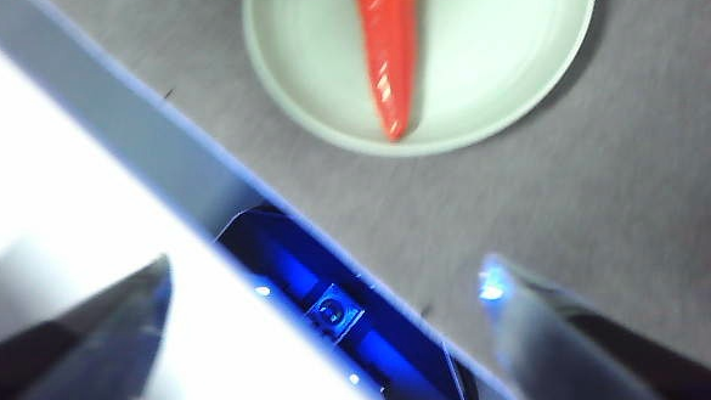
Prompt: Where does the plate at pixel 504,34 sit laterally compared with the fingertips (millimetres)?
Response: 101 millimetres to the right, roughly.

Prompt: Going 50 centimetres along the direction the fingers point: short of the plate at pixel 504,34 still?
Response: no

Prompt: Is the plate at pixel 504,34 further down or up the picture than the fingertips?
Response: In the picture, the plate at pixel 504,34 appears further up.

